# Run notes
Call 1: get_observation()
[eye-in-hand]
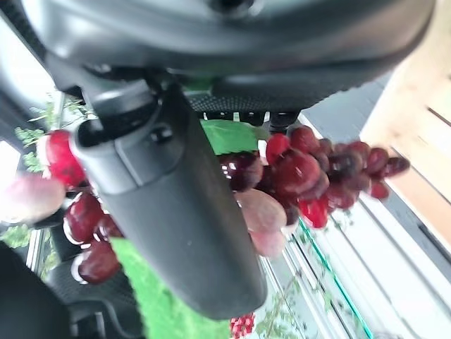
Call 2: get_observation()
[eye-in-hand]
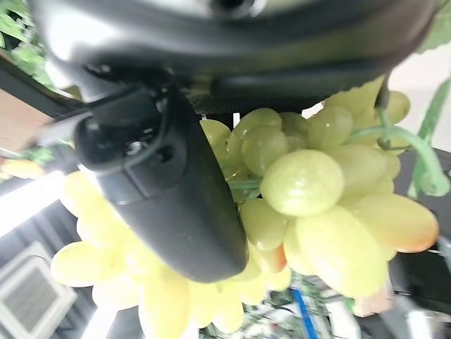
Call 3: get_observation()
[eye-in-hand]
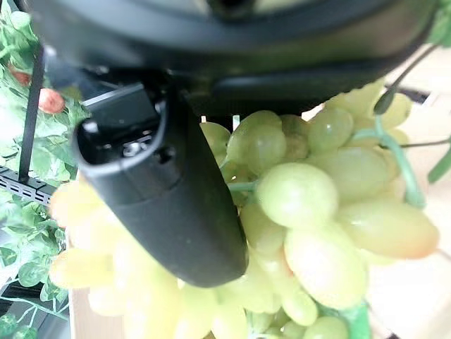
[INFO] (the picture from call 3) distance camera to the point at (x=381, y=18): 0.041 m
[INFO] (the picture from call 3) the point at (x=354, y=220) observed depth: 0.082 m
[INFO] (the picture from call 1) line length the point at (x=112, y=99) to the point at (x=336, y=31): 0.051 m
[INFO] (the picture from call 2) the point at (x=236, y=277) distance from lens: 0.103 m
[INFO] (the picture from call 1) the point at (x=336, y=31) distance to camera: 0.043 m
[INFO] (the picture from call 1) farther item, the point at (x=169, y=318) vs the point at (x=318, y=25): The point at (x=169, y=318)
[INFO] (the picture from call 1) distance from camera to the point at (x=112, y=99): 0.051 m
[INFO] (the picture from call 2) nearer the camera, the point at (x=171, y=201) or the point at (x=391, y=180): The point at (x=171, y=201)
